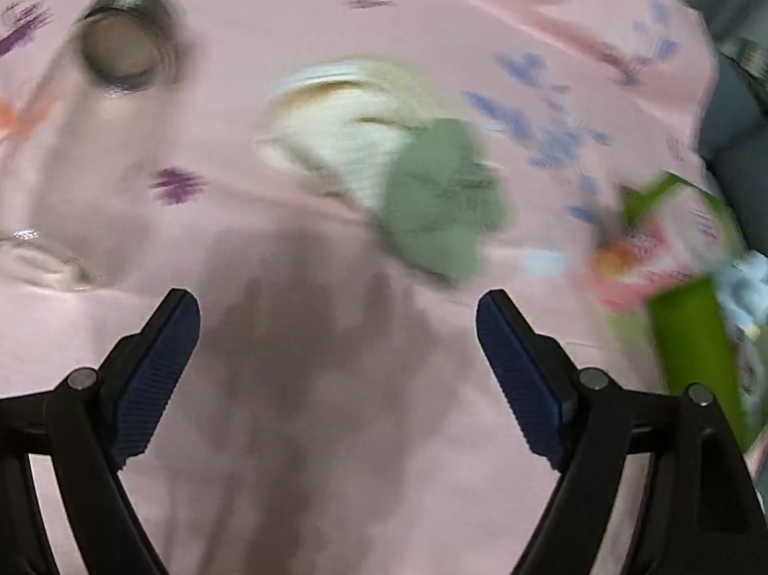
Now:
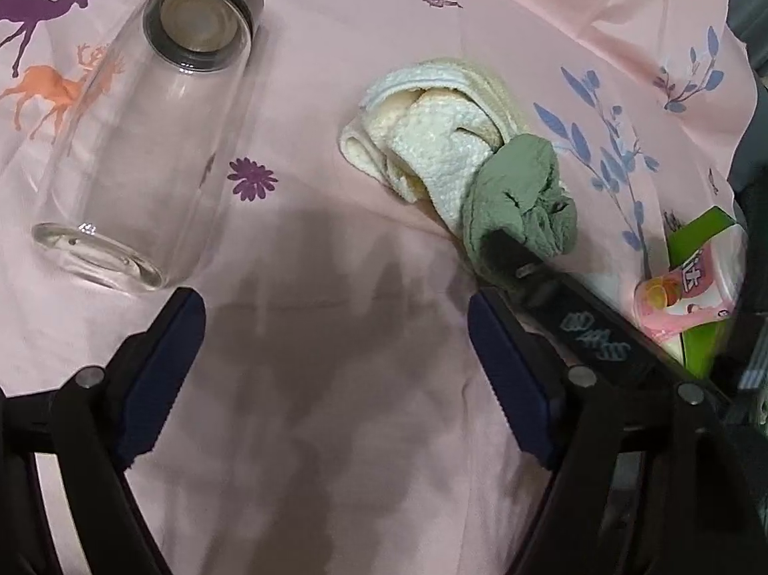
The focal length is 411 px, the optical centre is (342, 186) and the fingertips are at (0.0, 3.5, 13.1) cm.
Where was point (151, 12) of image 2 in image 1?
[81, 43]
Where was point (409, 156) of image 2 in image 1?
[318, 149]
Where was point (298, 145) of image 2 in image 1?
[219, 151]
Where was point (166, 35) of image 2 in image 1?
[96, 63]
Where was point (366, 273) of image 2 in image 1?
[288, 263]
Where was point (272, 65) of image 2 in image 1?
[198, 80]
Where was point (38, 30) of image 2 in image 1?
out of view
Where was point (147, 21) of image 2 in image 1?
[79, 51]
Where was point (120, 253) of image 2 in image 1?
[62, 260]
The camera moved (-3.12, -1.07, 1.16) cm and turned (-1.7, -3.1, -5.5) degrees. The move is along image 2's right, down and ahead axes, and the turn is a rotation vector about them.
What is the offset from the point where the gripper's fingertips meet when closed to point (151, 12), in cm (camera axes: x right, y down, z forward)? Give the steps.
Match in image 1: (81, 43)
Lens distortion: too large to triangulate
Depth ≈ 19.0 cm
Right of the camera ≈ -10.3 cm
Down from the camera ≈ -9.4 cm
Offset = (right, down, depth) - fingertips = (-10.3, -9.4, 19.0) - (0.0, 3.5, 13.1) = (-10.3, -12.9, 5.9) cm
Between the fingers? no
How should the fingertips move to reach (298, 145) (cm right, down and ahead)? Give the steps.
Match in image 1: (219, 151)
Lens distortion: too large to triangulate
Depth ≈ 21.9 cm
Right of the camera = (x - centre x) · depth / focal length = (298 - 342) · 21.9 / 411 = -2.3 cm
Down from the camera = (y - centre y) · depth / focal length = (145 - 186) · 21.9 / 411 = -2.2 cm
Offset = (right, down, depth) - fingertips = (-2.3, -2.2, 21.9) - (0.0, 3.5, 13.1) = (-2.3, -5.7, 8.8) cm
Between the fingers? no
